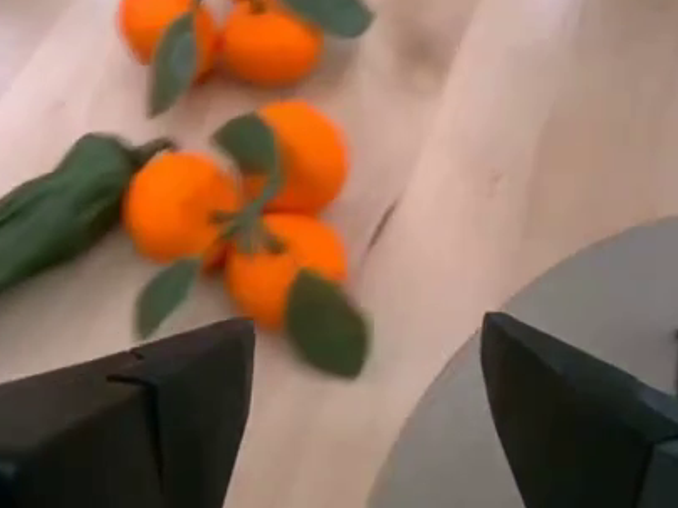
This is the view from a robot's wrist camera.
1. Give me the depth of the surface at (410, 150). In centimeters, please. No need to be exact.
24cm.
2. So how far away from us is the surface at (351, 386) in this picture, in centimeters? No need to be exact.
20cm.
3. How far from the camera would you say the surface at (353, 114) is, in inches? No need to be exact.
10in.
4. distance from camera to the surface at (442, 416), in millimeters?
198mm.
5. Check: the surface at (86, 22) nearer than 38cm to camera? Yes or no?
Yes.
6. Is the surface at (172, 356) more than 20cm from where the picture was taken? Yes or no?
No.
